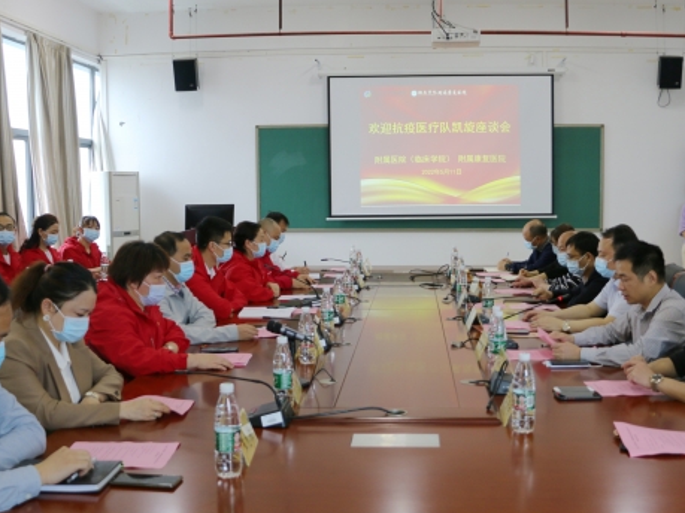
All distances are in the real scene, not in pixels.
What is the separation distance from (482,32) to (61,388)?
6.57m

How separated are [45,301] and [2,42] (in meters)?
5.62

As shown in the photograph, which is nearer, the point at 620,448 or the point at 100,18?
the point at 620,448

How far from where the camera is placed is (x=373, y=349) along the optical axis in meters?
3.37

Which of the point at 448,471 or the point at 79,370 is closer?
the point at 448,471

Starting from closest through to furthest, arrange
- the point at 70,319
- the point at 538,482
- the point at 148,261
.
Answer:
the point at 538,482, the point at 70,319, the point at 148,261

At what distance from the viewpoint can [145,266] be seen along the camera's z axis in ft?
10.1

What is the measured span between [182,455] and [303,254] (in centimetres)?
732

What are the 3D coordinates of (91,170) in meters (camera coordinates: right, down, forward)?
(-2.84, -0.97, 9.30)

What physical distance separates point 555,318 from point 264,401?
1.99 meters

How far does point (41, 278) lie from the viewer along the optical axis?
244cm

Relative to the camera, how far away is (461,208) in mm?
8994

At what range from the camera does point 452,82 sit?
8840 mm

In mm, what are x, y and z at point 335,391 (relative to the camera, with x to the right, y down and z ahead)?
(-24, 448, 2638)

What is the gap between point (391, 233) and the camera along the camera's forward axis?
916 centimetres

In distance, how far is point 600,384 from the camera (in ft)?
8.62

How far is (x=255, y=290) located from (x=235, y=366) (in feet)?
6.95

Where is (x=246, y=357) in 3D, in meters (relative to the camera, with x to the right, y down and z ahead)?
(-0.37, 0.40, 3.14)

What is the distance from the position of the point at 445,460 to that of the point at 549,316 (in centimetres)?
221

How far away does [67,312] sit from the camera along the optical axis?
2.40 meters

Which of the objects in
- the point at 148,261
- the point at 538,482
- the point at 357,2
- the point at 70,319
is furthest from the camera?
the point at 357,2

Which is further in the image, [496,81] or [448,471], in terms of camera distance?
[496,81]

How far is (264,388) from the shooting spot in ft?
8.77
